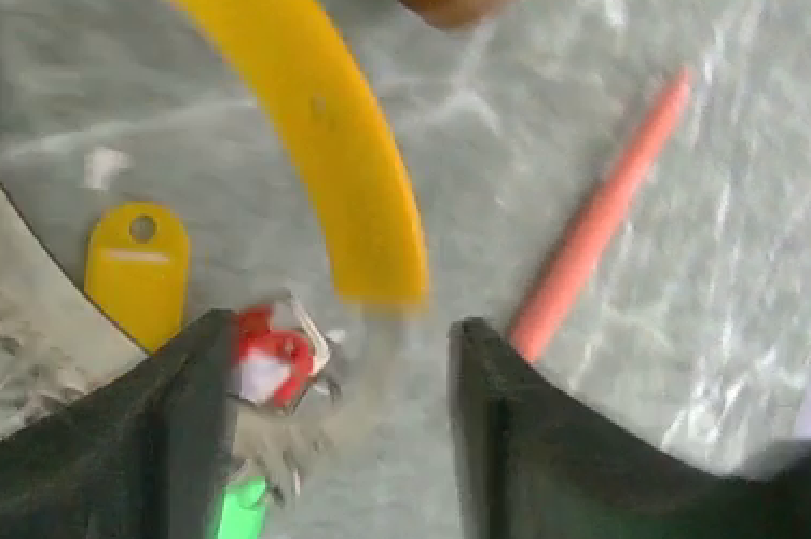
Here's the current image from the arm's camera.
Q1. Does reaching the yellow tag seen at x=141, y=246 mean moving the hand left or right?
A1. left

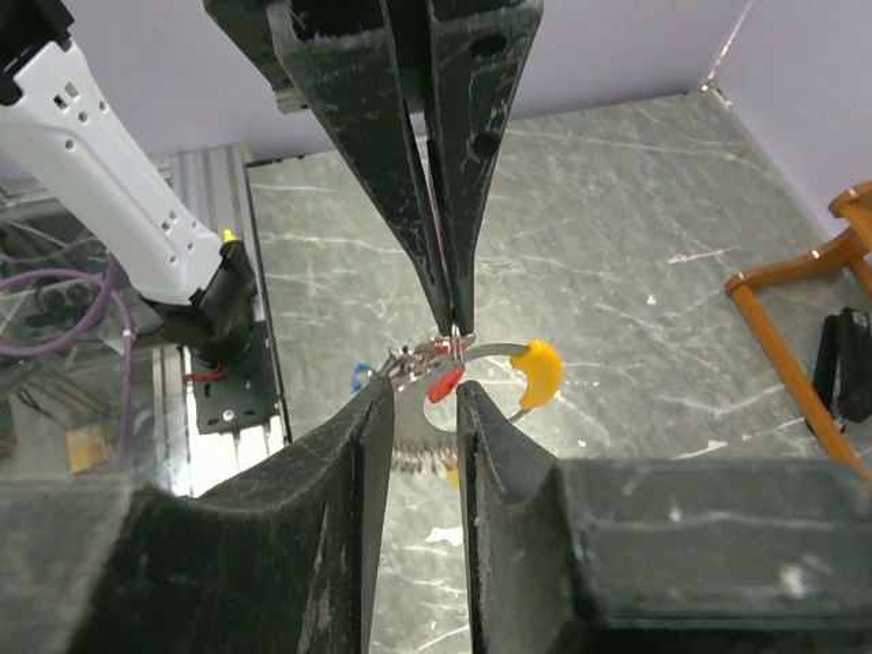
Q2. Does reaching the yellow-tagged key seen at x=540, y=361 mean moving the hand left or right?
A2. right

